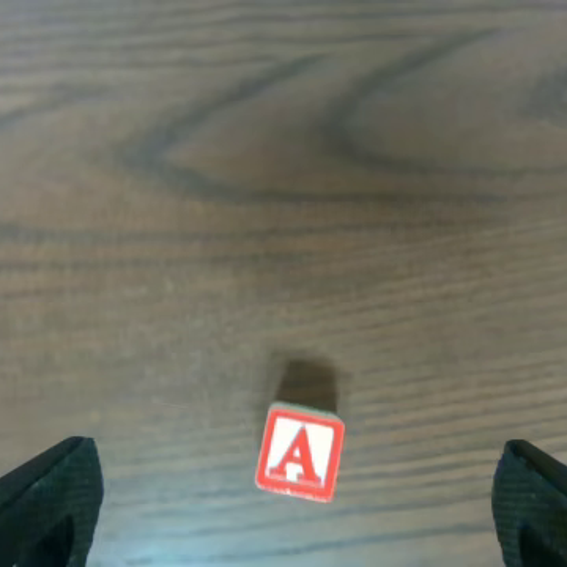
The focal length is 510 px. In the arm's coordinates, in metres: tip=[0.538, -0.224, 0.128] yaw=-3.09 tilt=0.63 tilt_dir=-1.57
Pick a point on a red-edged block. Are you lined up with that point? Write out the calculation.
Red-edged block: at (306, 432)
Where the gripper would land if it went straight down: (279, 417)
Gap right in the picture ~ 0.011 m
Gap up in the picture ~ -0.006 m
Picture right, in the arm's axes = (cos(yaw), sin(yaw)) = (cos(-3.09), sin(-3.09)) = (-0.999, -0.052)
Picture up, in the arm's axes = (-sin(yaw), cos(yaw)) = (0.052, -0.999)
Move = gap right * picture right + gap up * picture up = 0.011 * (-0.999, -0.052) + (-0.006) * (0.052, -0.999) = (-0.011, 0.005) m
Goal = tip + move = (0.538, -0.224) + (-0.011, 0.005) = (0.527, -0.219) m
Distance to move = sqrt((-0.011)**2 + 0.005**2) = 0.012 m
Lined up (within 0.02 m)? 0.012 < 0.02, so yes
